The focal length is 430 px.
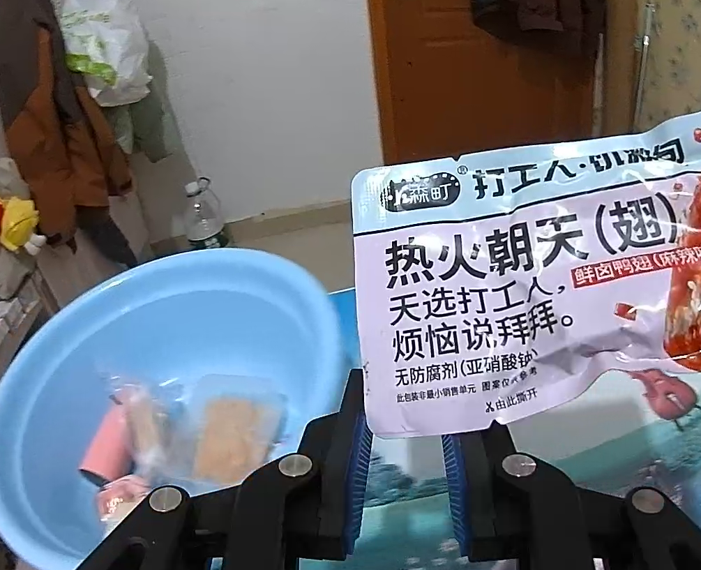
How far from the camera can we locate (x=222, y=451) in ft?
0.89

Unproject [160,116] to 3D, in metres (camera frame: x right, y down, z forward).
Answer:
(-0.622, -0.523, 1.203)

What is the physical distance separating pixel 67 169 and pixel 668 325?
114.1cm

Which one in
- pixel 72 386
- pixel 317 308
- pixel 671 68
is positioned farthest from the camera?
pixel 671 68

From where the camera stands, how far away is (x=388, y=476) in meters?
0.25

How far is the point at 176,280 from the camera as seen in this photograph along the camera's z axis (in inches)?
12.99

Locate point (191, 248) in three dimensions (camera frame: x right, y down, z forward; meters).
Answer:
(-0.661, -0.147, 1.685)

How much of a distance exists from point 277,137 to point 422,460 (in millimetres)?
1464

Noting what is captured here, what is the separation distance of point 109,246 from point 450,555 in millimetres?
1359

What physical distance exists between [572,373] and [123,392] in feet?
0.96

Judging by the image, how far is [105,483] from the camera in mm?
247

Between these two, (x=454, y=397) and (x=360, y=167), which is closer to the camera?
(x=454, y=397)

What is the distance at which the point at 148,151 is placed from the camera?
49.42 inches

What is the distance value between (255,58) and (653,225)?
1537 mm

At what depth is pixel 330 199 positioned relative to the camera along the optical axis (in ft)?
5.59

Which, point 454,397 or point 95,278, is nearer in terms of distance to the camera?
point 454,397

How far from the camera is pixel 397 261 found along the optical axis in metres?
0.11

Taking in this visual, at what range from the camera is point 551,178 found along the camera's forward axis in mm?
96

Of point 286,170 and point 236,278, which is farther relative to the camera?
point 286,170

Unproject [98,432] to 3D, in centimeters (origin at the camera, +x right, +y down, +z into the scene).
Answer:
(-19.8, 11.2, 27.6)

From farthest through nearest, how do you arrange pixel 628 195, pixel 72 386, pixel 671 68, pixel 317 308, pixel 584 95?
pixel 584 95 → pixel 671 68 → pixel 72 386 → pixel 317 308 → pixel 628 195

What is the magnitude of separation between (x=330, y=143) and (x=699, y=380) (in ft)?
4.90

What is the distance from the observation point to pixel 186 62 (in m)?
1.31
